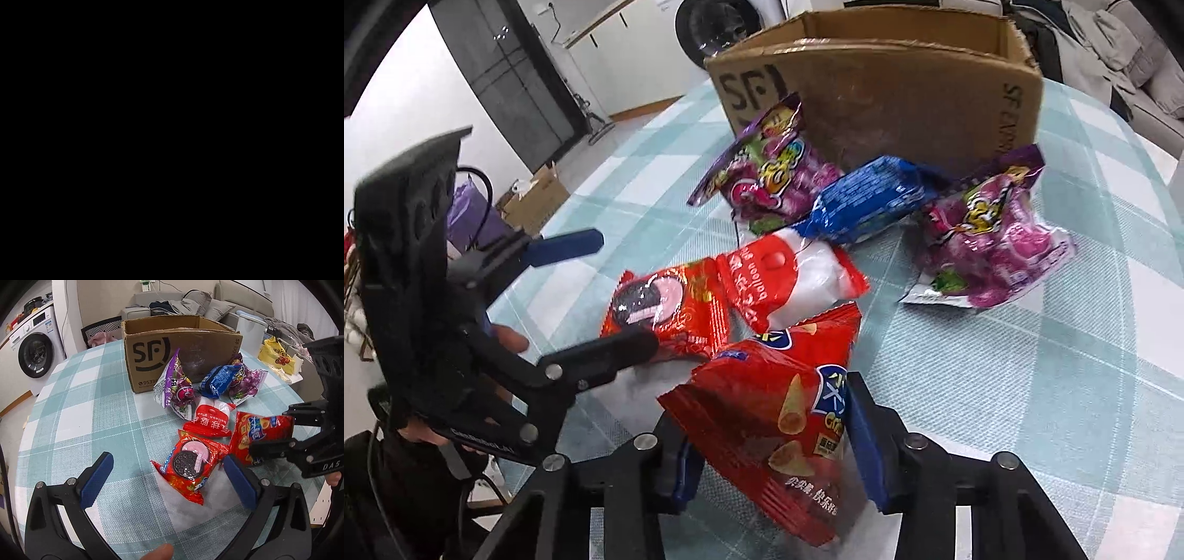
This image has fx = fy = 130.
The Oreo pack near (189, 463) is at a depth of 15.1 centimetres.
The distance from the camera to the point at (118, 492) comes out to 16.2 centimetres.
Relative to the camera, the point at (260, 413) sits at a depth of 25.3 centimetres.
